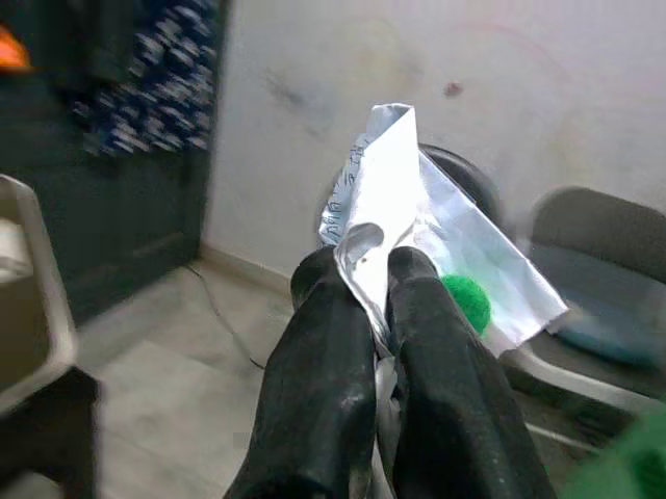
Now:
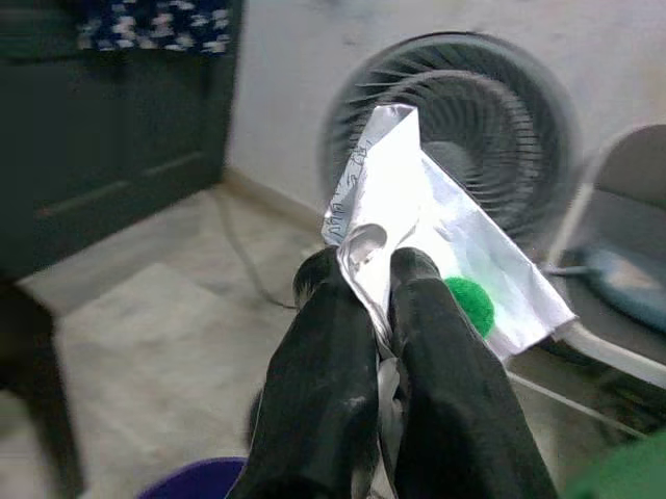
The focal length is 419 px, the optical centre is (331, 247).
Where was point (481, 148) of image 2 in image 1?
hidden
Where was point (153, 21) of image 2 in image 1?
[145, 125]
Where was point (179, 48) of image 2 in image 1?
[165, 145]
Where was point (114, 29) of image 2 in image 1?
[114, 133]
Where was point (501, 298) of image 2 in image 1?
moved
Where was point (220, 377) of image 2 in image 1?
[219, 444]
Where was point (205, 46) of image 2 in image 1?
[188, 140]
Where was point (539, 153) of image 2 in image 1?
hidden
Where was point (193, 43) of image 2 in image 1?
[177, 140]
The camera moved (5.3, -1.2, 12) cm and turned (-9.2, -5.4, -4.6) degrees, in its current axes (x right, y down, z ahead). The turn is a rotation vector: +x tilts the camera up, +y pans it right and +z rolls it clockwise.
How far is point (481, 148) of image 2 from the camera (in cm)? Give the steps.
In image 1: hidden, so can't triangulate
Depth ≈ 43.3 cm
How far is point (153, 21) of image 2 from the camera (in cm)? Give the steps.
In image 1: (145, 125)
Lens distortion: small
Corrected for the turn = (145, 125) rotated by (9.2, 5.4, 4.6) degrees = (194, 40)
Disparity in x = 194 - 153 = 41 px
Pixels from centre = 194 - 331 = -137 px
Depth = (focal length · move right - pixels from centre · move ahead) / disparity = (419 · 5.3 - (-137) · 12) / 41 = (2220.7 - (-1644)) / 41 = 3864.7 / 41 = 94.3 cm
